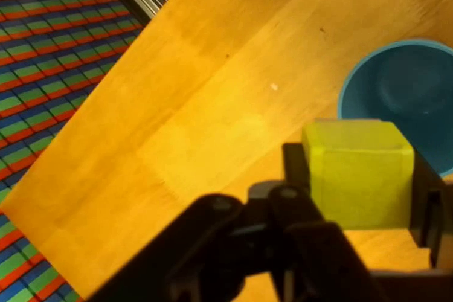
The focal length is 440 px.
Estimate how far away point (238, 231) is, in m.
0.116
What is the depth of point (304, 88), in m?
0.342
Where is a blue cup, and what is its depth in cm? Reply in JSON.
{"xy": [447, 125], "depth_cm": 28.8}
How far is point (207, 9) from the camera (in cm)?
34.6
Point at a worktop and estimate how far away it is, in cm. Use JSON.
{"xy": [201, 132], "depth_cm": 38.6}
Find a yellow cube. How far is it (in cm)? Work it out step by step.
Position in the image: (361, 189)
Edges: (308, 174), (412, 174)
Size in the image = 412 - 308 = 104 px
True size ≈ 3.5 cm
Depth = focal length * true size / size in the image = 440 * 3.5 / 104 = 14.8 cm
